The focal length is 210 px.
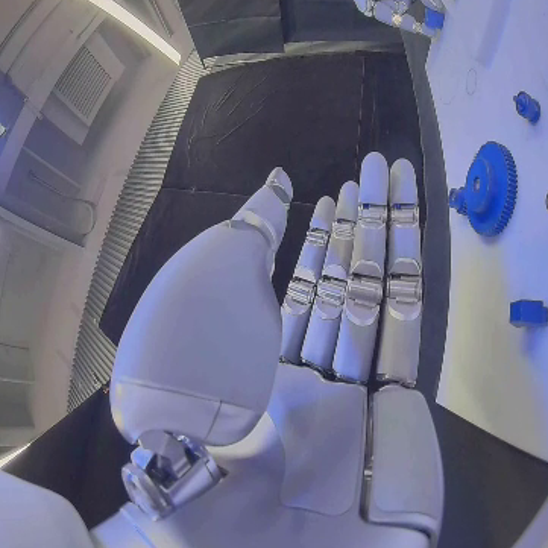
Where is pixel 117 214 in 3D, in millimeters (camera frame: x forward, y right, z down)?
(1212, -1135, -321)

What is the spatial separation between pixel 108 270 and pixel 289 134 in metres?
1.321

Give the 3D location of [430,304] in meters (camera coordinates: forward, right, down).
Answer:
(0.210, 0.186, 0.033)

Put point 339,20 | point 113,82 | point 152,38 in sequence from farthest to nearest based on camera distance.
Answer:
point 113,82 > point 152,38 > point 339,20

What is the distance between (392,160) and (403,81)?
1.322ft

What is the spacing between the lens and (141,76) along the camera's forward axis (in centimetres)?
148.0

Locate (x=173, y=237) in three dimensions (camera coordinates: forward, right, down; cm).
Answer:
(93.9, -49.3, -13.7)

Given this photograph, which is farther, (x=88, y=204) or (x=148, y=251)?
(x=88, y=204)

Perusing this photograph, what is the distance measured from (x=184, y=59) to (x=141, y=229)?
4.593 feet

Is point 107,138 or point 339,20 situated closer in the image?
point 339,20

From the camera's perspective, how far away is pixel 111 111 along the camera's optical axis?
141.8 cm

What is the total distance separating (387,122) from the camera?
69.1 cm

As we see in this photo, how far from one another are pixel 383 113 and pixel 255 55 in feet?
2.838

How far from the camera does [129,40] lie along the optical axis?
132.5 cm

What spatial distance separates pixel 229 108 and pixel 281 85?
30.5 centimetres

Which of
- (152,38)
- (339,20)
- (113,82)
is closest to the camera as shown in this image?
(339,20)

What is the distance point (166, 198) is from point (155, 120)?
0.734 meters

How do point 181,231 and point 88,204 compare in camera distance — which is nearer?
point 181,231

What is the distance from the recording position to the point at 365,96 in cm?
74.0

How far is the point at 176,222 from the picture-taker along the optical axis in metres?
0.958

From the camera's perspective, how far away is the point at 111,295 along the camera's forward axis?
3.128 ft

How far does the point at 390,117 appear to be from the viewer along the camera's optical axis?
69.0 cm

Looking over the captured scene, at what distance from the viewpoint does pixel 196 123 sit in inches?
41.52
